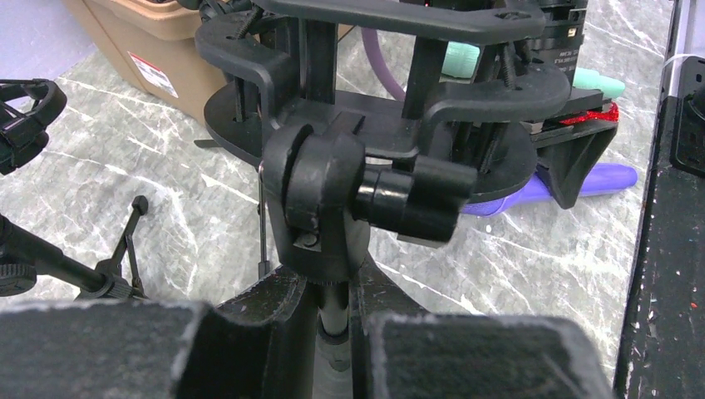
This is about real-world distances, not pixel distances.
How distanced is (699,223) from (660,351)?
0.491 feet

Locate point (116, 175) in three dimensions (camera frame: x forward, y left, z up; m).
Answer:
(0.393, 0.259, 0.029)

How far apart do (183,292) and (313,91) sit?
11.65 inches

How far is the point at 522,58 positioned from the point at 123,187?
411mm

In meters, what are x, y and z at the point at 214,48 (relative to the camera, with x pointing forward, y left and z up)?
(0.089, 0.034, 0.038)

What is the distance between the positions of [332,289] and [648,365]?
0.34 meters

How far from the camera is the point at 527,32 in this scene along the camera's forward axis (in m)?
0.08

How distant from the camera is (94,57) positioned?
489 mm

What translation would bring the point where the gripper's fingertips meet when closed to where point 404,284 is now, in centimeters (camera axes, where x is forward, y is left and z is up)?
(18.3, -5.5, -5.9)

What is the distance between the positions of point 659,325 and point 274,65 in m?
0.39

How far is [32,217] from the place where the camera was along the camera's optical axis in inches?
14.47

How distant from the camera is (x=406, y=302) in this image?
0.270ft

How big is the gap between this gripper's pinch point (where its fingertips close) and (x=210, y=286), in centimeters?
22.9

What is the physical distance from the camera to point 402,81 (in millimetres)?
463

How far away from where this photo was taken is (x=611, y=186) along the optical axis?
1.156ft

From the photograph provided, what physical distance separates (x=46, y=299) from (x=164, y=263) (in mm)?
106

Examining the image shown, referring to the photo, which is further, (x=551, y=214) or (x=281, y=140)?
(x=551, y=214)

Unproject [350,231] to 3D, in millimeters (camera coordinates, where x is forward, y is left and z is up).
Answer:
(73, 0, -6)

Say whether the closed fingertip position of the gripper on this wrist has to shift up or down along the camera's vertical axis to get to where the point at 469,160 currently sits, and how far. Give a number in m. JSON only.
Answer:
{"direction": "up", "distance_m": 0.029}

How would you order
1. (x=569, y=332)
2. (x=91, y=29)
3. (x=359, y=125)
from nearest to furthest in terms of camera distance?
(x=569, y=332)
(x=359, y=125)
(x=91, y=29)

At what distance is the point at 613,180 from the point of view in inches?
13.80

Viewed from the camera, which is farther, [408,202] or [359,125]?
[359,125]

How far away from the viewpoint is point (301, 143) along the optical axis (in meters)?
0.07

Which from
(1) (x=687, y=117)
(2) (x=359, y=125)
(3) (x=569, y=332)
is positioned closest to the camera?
(3) (x=569, y=332)

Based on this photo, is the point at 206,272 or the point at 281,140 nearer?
the point at 281,140

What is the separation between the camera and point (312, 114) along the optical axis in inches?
3.63

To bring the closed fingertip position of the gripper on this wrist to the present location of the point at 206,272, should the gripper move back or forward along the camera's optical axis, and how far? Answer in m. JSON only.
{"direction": "forward", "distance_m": 0.189}
